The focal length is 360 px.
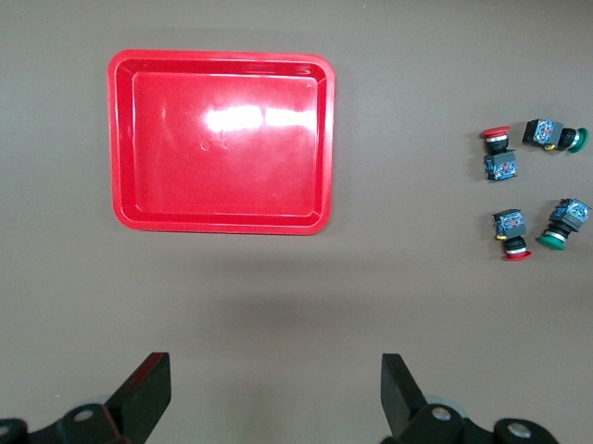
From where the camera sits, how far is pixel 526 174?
56.9 cm

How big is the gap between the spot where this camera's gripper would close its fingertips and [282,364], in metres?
0.48

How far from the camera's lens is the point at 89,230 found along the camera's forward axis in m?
0.58

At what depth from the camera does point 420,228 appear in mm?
580

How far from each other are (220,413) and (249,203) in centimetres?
37.3

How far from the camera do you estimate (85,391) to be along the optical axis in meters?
0.62

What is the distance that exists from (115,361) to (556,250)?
76.3 cm

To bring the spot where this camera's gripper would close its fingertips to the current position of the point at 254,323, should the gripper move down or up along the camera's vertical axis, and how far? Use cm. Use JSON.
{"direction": "down", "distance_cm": 10.1}

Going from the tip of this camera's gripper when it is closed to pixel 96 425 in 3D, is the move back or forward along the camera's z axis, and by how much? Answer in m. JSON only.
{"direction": "back", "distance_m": 0.064}

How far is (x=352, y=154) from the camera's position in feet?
1.85

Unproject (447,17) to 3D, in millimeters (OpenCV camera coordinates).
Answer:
(222, -315, 535)

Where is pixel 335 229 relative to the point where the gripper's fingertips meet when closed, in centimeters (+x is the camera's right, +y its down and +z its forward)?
(6.9, -5.6, 41.6)

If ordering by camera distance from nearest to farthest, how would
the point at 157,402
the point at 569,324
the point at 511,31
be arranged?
the point at 157,402 → the point at 511,31 → the point at 569,324

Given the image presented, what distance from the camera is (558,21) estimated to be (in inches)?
21.12

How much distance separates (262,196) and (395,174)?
213 millimetres

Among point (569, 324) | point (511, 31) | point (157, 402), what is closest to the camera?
point (157, 402)

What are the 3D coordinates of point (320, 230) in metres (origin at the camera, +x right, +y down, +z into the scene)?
(0.033, 0.008, 0.579)

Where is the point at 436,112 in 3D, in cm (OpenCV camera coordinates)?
(21.3, -17.7, 55.5)

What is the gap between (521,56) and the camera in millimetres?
544

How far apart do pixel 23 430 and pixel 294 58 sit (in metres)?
0.52

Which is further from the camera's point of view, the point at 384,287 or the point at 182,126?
the point at 384,287

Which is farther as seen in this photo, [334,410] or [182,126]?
[334,410]

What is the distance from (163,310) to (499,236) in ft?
1.83

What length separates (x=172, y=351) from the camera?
1.993 ft

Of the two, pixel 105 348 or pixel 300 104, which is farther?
pixel 105 348

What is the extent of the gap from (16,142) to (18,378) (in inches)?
15.75

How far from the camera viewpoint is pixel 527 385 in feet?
2.02
